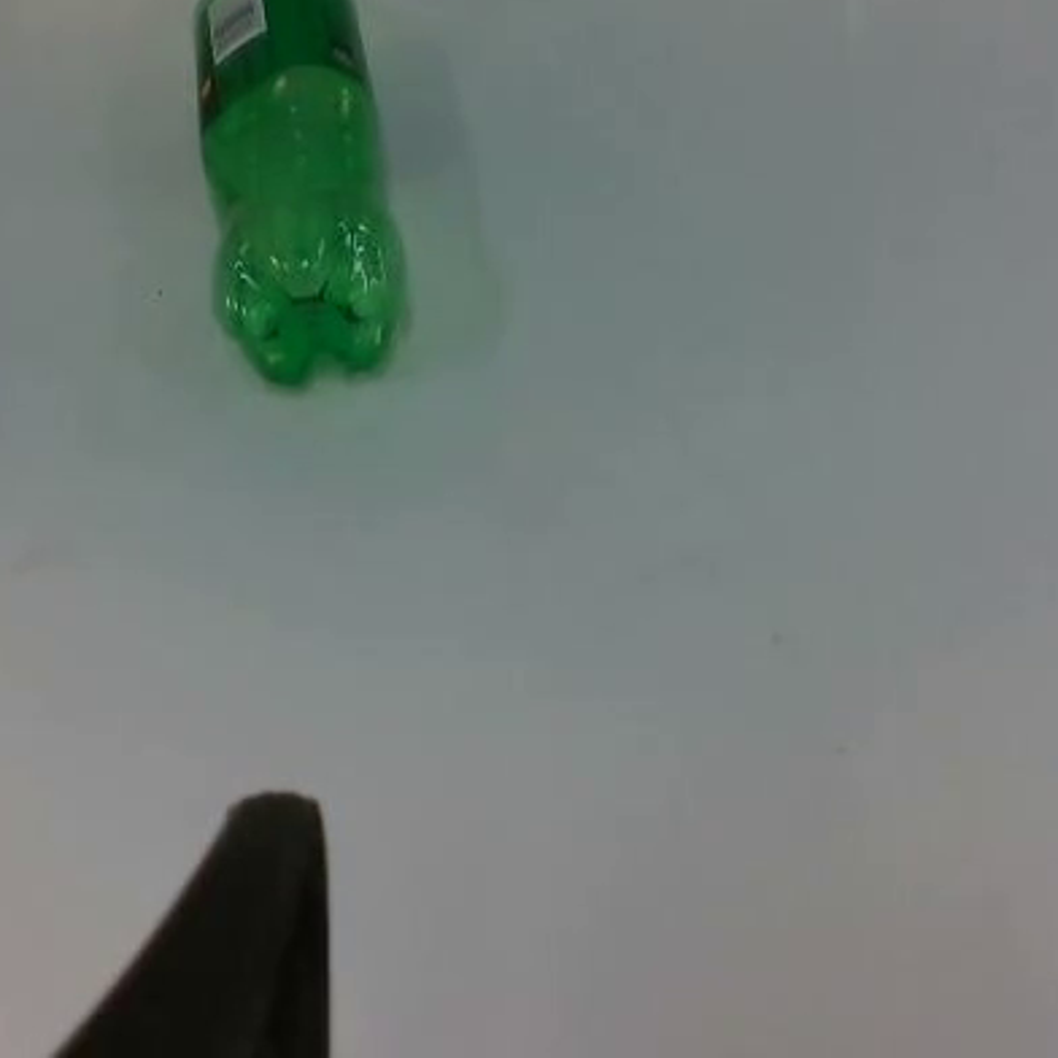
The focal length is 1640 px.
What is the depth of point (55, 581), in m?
0.495
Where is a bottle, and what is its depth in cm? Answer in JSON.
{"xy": [311, 263], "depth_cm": 50.8}
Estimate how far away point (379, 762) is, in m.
0.444
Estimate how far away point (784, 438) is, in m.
0.505
